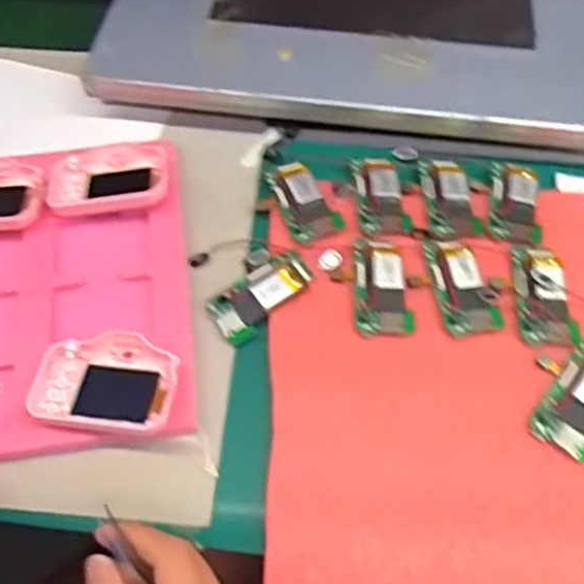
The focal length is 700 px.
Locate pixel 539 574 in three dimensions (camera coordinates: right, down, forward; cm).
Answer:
(13.2, 15.0, 37.9)

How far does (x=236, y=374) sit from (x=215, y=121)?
0.216 meters

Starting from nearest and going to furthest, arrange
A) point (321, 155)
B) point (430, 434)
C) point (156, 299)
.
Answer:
point (430, 434) → point (156, 299) → point (321, 155)

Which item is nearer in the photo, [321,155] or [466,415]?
[466,415]

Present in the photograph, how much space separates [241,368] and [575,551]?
0.706ft

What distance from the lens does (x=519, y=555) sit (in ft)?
1.260

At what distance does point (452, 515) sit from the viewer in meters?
0.394

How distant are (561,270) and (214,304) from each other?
9.02 inches

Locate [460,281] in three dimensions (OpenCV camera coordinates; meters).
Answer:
(0.111, -0.008, 0.458)

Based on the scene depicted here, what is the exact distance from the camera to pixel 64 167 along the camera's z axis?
507 mm

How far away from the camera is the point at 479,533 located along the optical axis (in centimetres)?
38.9

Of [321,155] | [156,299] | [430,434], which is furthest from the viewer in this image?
[321,155]

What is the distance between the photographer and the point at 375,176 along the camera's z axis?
502 millimetres

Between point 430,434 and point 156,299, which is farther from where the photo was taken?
point 156,299

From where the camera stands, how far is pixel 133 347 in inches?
17.08

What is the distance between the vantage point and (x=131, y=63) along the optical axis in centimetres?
52.9

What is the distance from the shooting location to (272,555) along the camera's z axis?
389 millimetres

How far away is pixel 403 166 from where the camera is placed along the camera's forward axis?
20.38 inches

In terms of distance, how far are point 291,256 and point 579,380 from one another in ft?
0.641

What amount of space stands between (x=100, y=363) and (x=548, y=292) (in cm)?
28.7

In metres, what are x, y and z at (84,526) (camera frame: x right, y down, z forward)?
(-0.117, 0.131, 0.398)

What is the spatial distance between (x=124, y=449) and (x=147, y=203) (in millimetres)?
167
